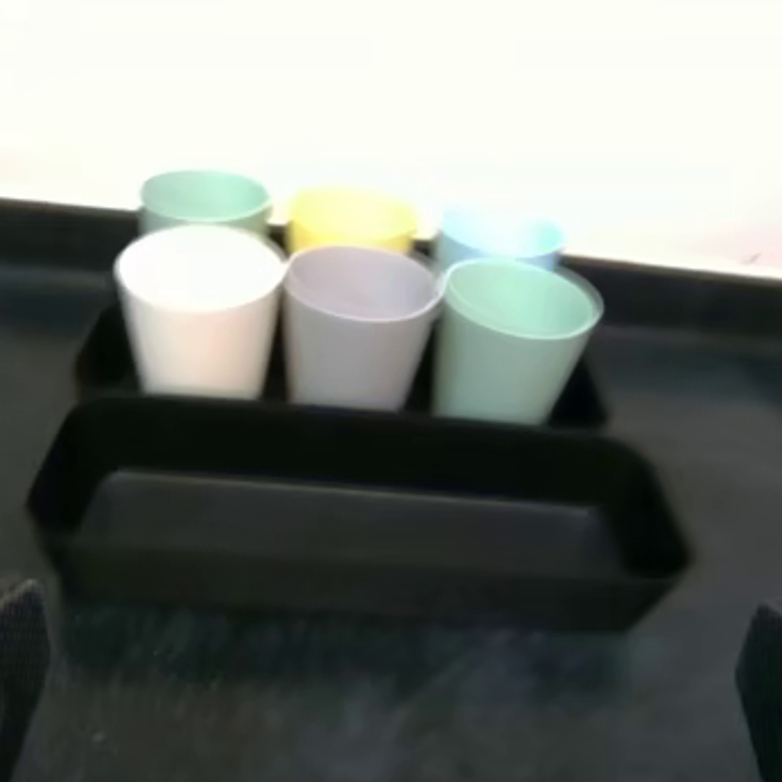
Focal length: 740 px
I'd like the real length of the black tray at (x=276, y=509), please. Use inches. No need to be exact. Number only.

10

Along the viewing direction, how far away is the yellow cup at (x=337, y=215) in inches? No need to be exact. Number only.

17

